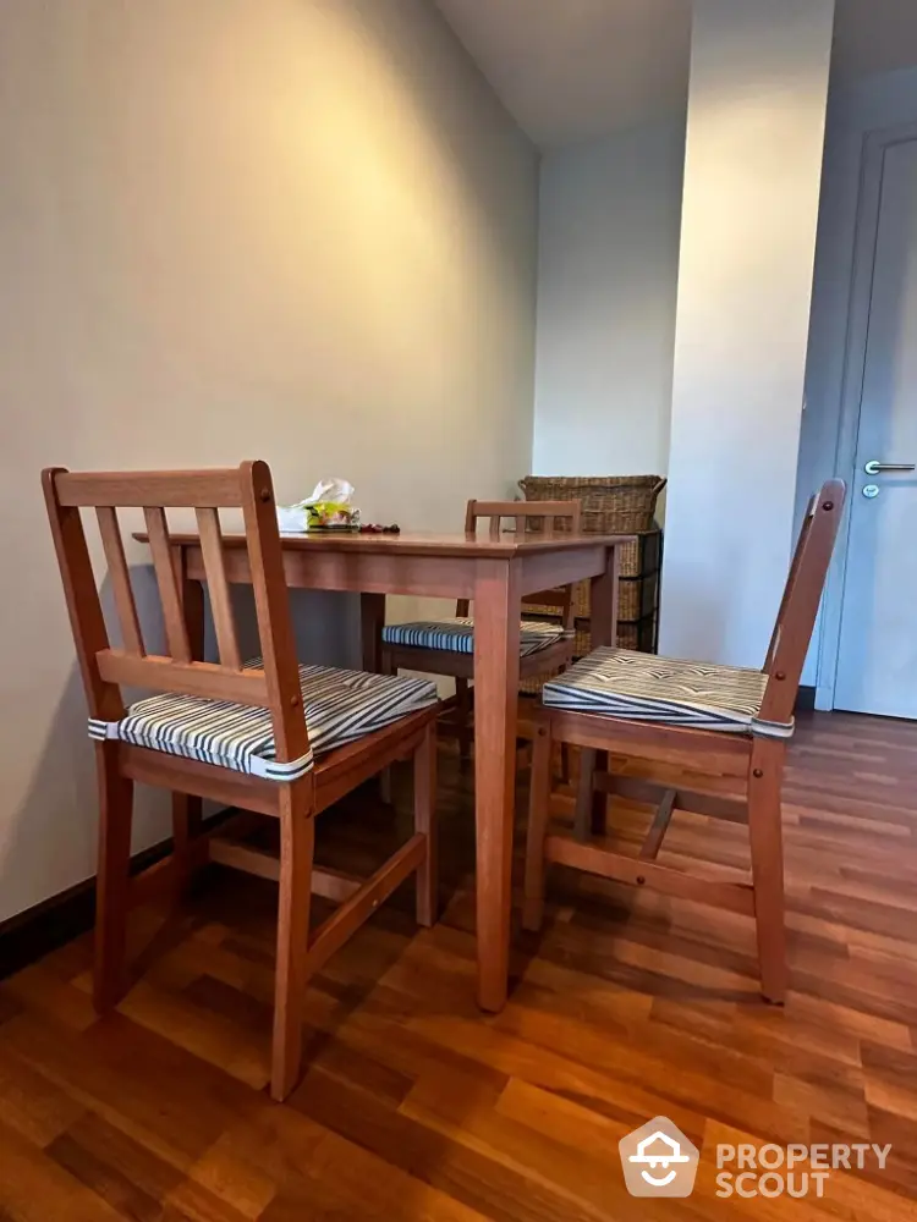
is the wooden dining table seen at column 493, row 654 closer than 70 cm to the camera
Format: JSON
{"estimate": false}
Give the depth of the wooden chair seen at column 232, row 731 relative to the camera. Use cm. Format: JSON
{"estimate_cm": 111}
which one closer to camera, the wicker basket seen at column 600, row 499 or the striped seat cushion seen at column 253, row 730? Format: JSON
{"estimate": "striped seat cushion"}
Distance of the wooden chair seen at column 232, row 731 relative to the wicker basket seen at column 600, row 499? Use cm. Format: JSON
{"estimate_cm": 194}
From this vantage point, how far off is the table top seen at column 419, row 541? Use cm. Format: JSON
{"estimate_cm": 126}
